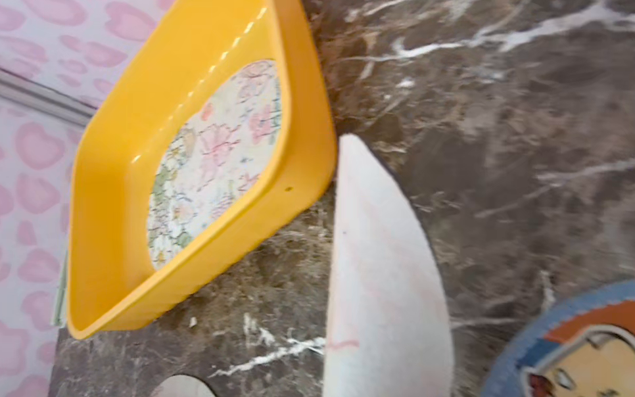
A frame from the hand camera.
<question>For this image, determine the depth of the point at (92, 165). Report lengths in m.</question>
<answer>0.554 m.</answer>
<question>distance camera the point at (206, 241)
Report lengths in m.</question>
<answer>0.315 m.</answer>
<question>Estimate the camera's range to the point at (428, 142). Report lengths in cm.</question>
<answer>29.2 cm.</answer>
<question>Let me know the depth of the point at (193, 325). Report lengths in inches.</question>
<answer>16.9 in.</answer>
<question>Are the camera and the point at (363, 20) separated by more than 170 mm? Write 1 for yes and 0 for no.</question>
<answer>1</answer>
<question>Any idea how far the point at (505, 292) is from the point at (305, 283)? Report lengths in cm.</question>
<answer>15.2 cm.</answer>
